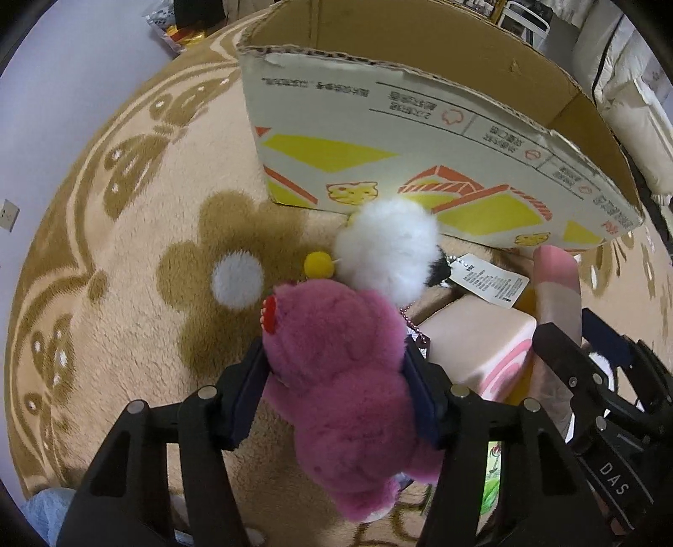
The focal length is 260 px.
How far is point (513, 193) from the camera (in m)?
0.10
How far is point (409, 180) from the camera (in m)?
0.12
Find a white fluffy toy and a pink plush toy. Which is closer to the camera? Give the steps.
White fluffy toy: at (386, 249), depth: about 11.5 cm
Pink plush toy: at (332, 341), depth: about 9.1 cm
Comparison: 9.1 < 11.5
Closer: pink plush toy
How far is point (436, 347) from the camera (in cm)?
11.2
